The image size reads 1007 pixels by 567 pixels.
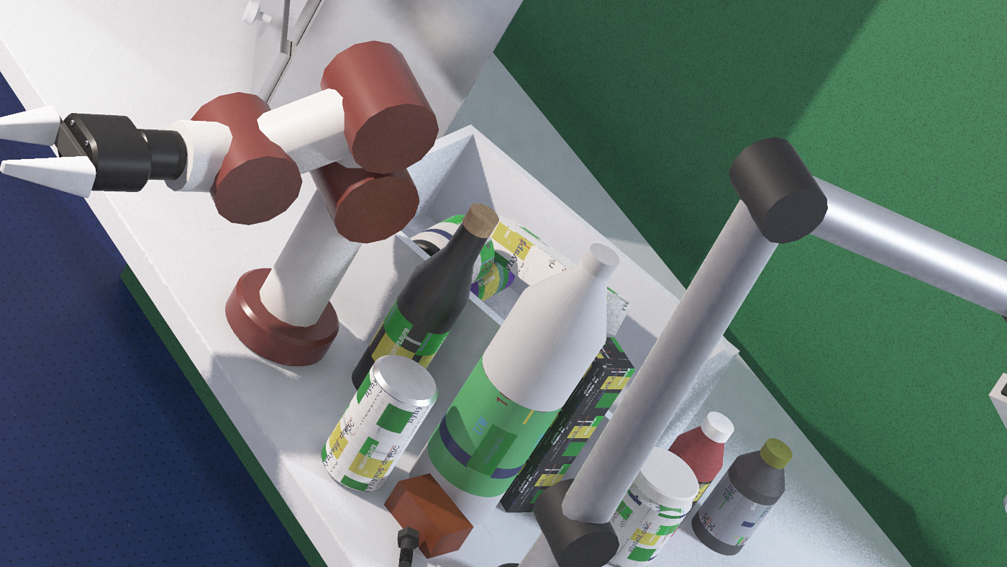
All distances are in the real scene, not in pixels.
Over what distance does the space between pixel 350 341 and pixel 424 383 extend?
0.750ft

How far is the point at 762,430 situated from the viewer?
277.5 cm

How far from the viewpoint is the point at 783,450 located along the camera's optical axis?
2.52 meters

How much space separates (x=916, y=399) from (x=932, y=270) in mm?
671

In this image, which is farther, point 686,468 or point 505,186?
point 505,186

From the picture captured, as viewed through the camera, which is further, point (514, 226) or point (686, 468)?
point (514, 226)

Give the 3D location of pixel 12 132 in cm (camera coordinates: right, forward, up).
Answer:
(-43.1, 223.1, 13.2)

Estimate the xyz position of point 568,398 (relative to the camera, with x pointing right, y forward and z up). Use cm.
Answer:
(6.1, 238.1, -10.7)

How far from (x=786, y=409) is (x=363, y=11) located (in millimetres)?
698

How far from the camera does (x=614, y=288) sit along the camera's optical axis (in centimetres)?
267.9

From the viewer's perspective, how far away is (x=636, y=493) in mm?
2421

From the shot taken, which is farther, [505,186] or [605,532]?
[505,186]

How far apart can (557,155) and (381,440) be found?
77.6 cm

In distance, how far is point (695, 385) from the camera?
2560mm

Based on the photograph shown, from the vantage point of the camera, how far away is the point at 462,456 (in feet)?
7.73

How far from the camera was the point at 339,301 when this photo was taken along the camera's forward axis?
8.373ft

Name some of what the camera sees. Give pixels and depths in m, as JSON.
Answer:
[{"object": "bolt", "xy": [407, 545], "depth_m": 2.315}, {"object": "block", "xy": [429, 515], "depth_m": 2.334}]

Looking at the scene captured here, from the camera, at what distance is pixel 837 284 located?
2.87 metres
